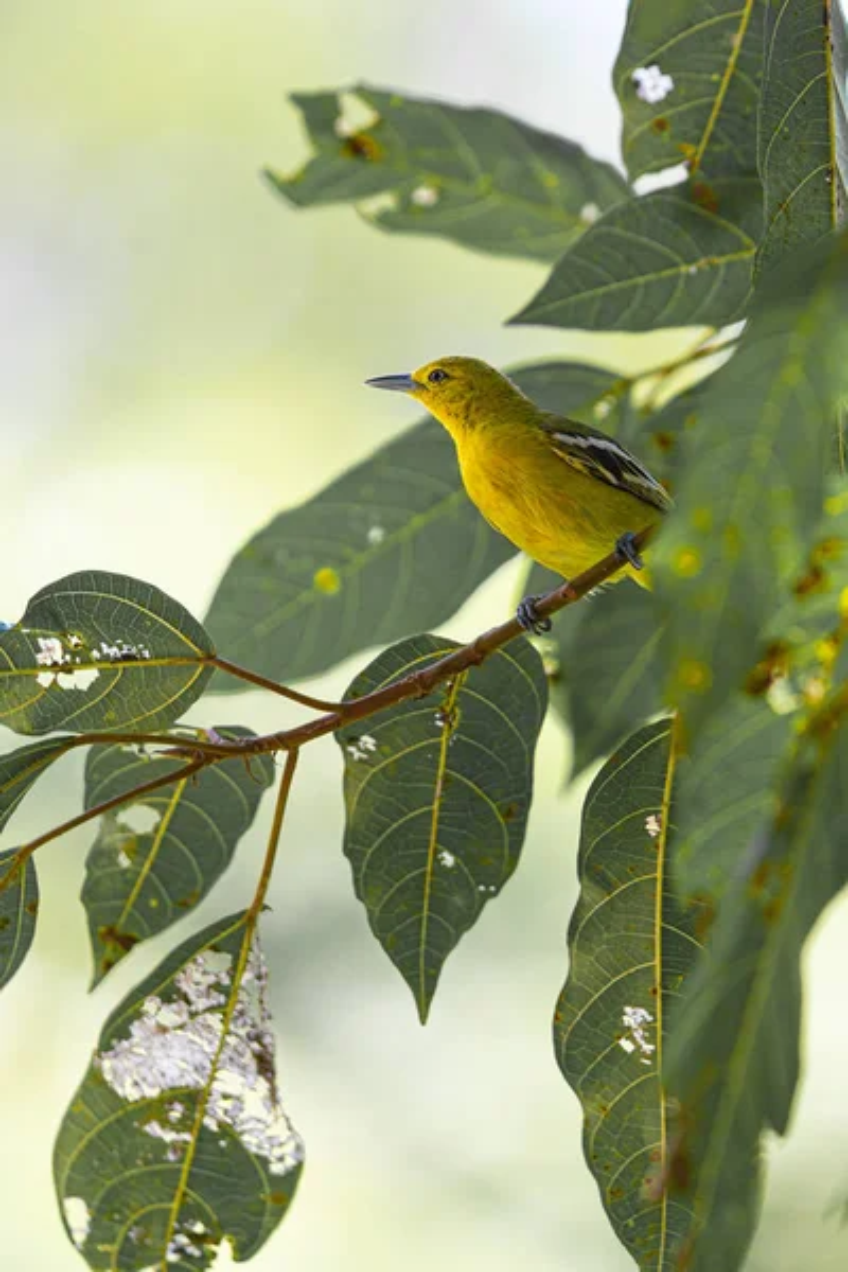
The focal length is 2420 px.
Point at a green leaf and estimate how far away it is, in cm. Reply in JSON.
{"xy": [630, 997], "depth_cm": 60.3}
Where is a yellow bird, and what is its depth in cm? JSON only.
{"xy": [537, 471], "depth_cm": 82.8}
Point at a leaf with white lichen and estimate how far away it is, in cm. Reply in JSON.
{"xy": [181, 1118], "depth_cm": 66.1}
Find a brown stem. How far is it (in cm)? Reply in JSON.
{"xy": [338, 711], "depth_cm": 58.9}
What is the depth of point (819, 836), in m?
0.443
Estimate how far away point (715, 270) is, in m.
0.728
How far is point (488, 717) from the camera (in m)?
0.655
